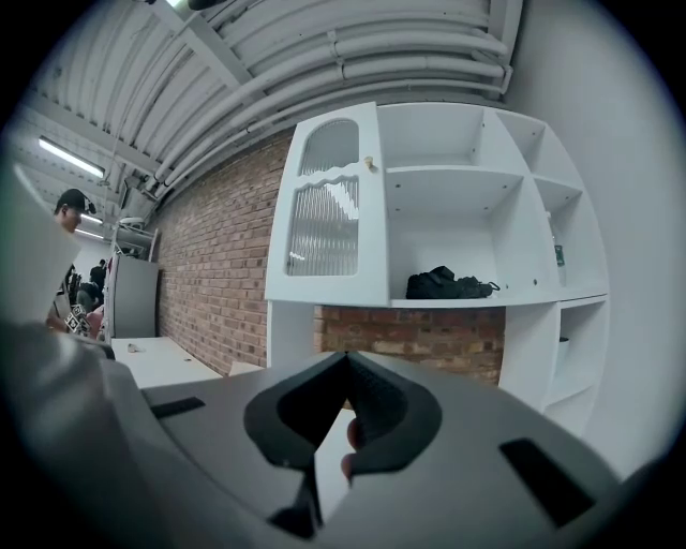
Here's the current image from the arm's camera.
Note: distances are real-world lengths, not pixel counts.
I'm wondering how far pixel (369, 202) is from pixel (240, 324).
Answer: ~904 mm.
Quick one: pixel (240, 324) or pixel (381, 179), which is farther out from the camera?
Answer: Pixel (240, 324).
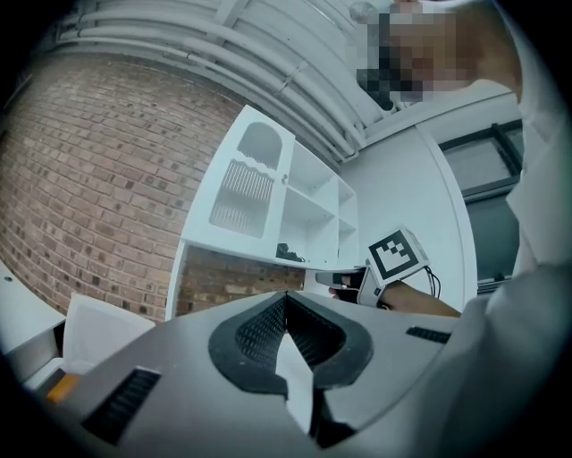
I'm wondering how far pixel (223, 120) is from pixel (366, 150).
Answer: ~1640 mm.
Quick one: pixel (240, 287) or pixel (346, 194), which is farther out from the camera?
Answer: Pixel (346, 194).
